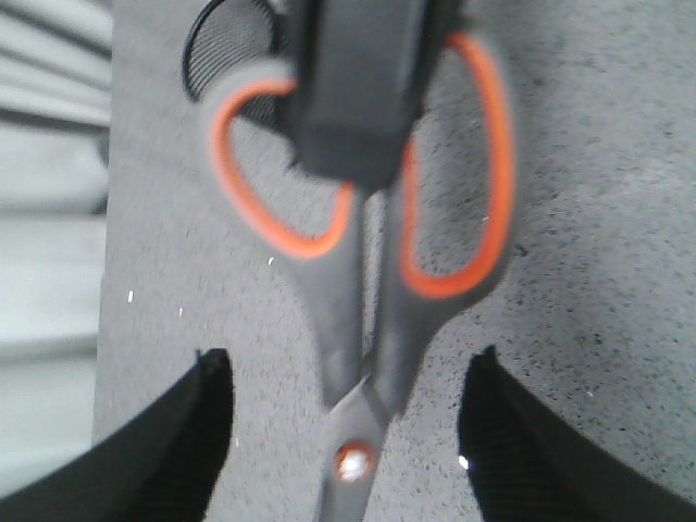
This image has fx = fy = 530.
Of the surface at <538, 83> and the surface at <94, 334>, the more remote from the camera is the surface at <94, 334>.
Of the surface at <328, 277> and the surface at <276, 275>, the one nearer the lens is the surface at <328, 277>.
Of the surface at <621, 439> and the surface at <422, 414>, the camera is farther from the surface at <422, 414>.
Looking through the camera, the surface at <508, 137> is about 0.14 metres away.
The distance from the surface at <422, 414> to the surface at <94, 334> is 0.37 metres.
